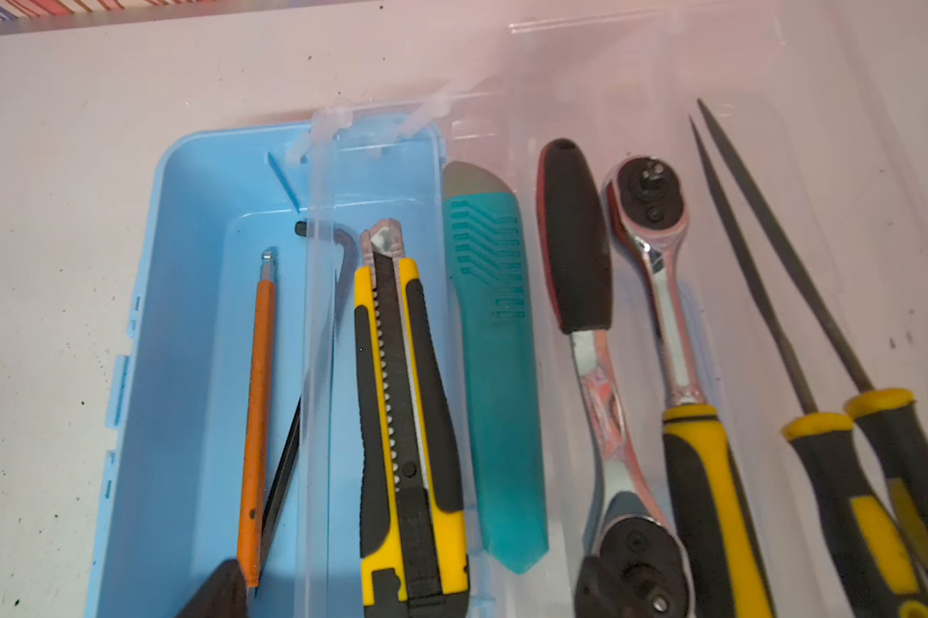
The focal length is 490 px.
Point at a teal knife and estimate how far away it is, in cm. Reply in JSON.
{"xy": [494, 362], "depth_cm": 19.5}
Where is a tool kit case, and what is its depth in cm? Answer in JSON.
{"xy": [181, 321], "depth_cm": 27.6}
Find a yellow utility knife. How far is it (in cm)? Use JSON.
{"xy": [409, 446], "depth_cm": 18.7}
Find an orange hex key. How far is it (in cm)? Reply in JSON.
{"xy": [258, 399], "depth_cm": 28.2}
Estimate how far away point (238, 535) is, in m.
0.256
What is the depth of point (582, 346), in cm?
16.2
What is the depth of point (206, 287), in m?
0.305
